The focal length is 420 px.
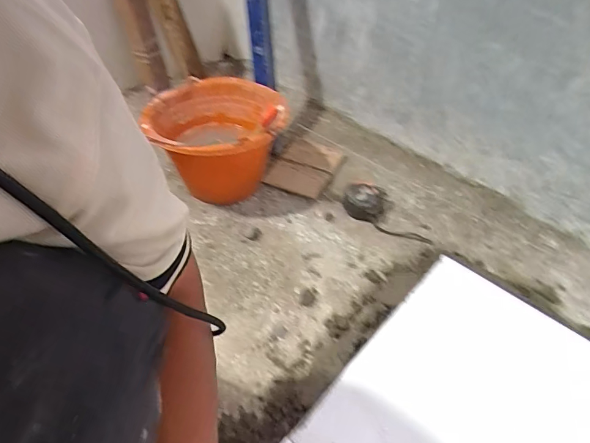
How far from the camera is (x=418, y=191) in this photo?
92.7 centimetres

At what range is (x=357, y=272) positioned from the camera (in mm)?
747

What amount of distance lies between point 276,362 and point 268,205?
13.23 inches

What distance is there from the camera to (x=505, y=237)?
2.728 feet

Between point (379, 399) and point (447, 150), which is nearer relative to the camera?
point (379, 399)

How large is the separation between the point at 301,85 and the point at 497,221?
2.125ft

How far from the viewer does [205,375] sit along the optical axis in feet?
1.27

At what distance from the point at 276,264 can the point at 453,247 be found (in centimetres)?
34.3

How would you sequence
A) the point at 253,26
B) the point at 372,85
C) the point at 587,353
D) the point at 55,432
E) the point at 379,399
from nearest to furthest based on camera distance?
the point at 55,432 → the point at 379,399 → the point at 587,353 → the point at 253,26 → the point at 372,85

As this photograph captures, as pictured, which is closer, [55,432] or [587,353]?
[55,432]

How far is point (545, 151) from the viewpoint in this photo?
80.1 centimetres

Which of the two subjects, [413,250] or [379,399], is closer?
[379,399]

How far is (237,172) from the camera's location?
2.706 feet

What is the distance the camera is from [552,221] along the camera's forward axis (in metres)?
0.84

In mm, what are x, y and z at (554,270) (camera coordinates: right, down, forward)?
(485, 91, 777)

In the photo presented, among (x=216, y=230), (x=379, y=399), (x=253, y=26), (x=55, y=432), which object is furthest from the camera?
(x=253, y=26)

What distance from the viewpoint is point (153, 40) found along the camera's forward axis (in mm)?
992

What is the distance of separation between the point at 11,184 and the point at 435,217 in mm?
825

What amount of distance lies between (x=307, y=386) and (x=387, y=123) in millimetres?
703

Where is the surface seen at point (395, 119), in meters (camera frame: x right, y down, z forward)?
(0.244, -0.248, 1.011)

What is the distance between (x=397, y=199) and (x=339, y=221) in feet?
0.57

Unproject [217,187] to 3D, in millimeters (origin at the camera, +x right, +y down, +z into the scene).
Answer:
(-162, -71, 868)

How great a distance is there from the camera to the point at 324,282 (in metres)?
0.72
